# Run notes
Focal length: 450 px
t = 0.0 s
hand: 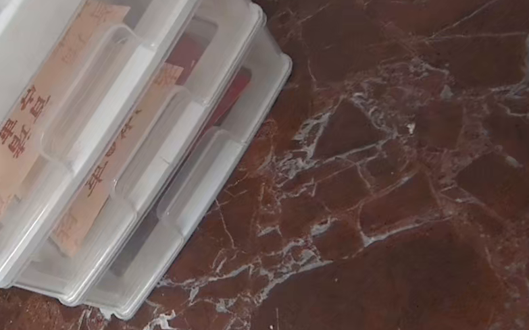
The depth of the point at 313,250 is 13.2 inches.
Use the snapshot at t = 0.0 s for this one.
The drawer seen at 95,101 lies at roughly 9.1 inches from the camera.
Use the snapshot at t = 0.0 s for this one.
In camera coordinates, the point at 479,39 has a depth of 13.8 inches.
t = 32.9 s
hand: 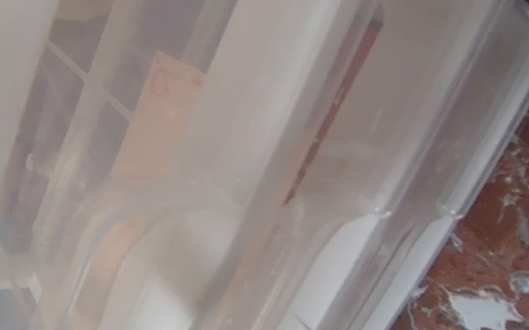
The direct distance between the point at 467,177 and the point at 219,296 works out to 5.4 inches.
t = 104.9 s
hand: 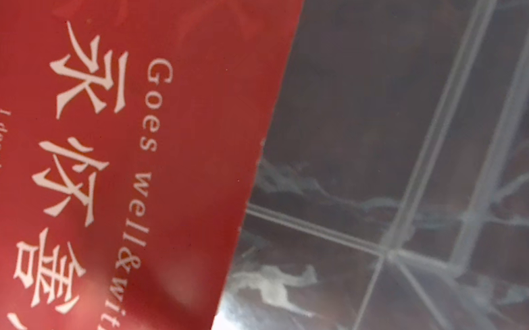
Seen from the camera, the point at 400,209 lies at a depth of 5.1 inches.
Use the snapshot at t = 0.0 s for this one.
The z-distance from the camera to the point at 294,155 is 14.2 inches.
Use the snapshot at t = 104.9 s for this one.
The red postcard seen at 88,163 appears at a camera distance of 4.0 inches.
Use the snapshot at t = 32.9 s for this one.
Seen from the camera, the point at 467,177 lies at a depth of 8.6 inches.
